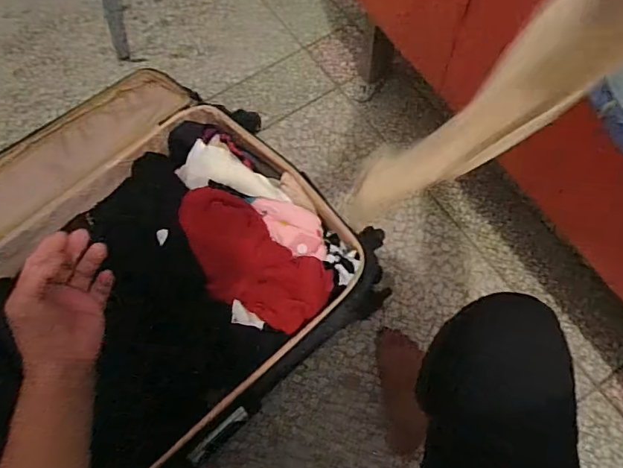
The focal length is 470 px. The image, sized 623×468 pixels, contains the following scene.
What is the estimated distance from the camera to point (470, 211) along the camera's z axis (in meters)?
1.014

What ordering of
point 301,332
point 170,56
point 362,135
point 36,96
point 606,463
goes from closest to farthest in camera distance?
point 301,332 → point 606,463 → point 362,135 → point 170,56 → point 36,96

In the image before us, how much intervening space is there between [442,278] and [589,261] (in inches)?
10.58

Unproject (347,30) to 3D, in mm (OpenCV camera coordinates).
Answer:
(92, -511, 1215)

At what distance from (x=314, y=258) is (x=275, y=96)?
1.934 feet

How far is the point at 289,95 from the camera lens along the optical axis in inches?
45.88

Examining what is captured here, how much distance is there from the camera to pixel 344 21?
125.2 cm

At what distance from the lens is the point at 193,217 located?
0.748 meters

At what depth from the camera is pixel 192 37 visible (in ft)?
4.150

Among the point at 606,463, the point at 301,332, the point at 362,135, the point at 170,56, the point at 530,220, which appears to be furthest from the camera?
the point at 170,56

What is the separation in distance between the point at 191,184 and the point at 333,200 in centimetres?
33.5

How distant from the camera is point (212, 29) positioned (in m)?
1.286

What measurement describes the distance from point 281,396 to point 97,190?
49.4 centimetres

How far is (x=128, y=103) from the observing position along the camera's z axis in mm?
1183

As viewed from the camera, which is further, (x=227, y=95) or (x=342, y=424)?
(x=227, y=95)

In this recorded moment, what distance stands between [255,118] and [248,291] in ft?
1.098

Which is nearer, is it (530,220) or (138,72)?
(530,220)

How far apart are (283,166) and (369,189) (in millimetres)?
228

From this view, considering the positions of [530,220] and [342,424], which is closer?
[342,424]

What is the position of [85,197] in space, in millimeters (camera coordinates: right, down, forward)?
(-388, -61, 807)

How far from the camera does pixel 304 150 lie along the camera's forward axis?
107.3 cm

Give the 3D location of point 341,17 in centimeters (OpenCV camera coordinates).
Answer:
(7.8, -56.4, 125.8)

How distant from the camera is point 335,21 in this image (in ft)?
4.137
